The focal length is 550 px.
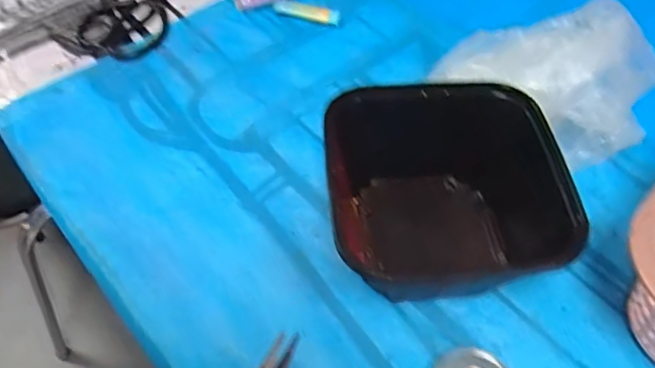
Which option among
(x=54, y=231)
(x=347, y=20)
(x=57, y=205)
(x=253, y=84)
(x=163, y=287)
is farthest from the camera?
(x=54, y=231)

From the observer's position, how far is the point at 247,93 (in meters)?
0.621

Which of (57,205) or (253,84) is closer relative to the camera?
(57,205)

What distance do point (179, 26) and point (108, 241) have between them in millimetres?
314

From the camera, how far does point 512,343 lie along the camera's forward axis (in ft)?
1.464

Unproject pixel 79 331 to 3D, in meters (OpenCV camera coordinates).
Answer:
(-0.522, 0.310, 1.161)

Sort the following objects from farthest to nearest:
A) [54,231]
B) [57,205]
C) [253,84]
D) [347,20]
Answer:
[54,231], [347,20], [253,84], [57,205]

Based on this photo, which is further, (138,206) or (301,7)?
(301,7)

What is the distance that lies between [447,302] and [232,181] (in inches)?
9.07

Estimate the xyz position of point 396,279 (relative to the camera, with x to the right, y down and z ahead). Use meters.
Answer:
(0.059, 0.082, 0.472)

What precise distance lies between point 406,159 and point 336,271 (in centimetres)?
12.4

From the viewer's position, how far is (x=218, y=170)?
21.66 inches

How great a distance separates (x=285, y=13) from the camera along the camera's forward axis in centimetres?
70.7

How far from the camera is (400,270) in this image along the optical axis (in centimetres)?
48.7

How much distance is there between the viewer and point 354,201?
0.516m

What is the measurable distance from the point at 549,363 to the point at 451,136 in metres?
0.207

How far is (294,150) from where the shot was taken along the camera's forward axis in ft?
1.891

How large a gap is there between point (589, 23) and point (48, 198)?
0.546 m

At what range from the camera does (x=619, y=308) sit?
0.473m

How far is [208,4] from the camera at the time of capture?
733 millimetres

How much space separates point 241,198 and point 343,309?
14.9cm

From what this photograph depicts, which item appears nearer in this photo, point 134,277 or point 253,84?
point 134,277

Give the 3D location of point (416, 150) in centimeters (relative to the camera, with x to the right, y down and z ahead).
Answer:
(8.2, -3.1, 51.3)
